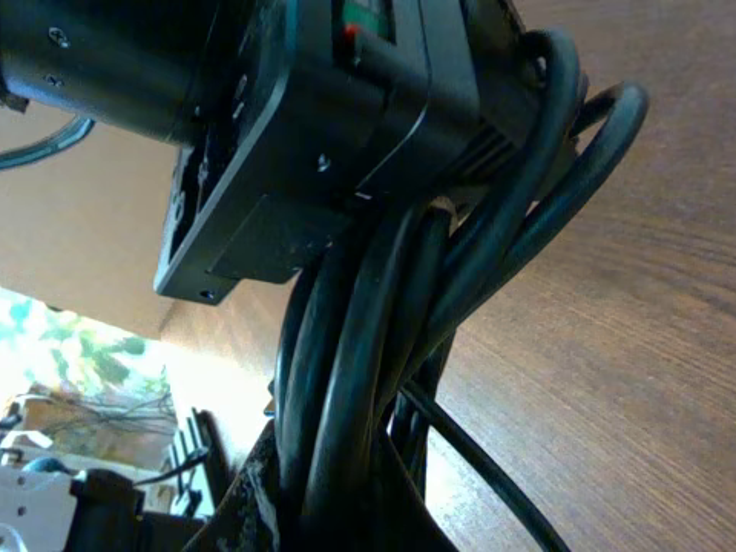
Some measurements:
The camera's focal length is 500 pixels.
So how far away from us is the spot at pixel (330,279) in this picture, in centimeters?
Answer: 8.0 cm.
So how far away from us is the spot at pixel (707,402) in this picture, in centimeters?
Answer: 21.9 cm.
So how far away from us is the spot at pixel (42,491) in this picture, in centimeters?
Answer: 30.3 cm.
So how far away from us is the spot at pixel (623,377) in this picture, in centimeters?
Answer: 24.9 cm.
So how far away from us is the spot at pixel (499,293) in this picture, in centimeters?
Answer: 32.6 cm.
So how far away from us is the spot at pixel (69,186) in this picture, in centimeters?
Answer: 78.5 cm.
